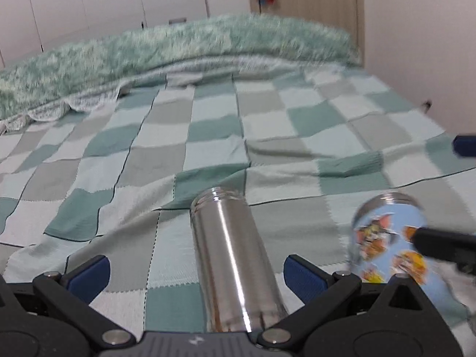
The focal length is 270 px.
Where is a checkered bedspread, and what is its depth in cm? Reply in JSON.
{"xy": [52, 180], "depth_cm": 43.8}
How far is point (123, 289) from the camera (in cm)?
25.3
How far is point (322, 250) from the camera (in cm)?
24.8
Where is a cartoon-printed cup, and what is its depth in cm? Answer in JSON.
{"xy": [389, 238], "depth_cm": 16.3}
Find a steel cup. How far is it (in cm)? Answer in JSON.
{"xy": [232, 260], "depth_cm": 20.1}
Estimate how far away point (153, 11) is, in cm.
159.5
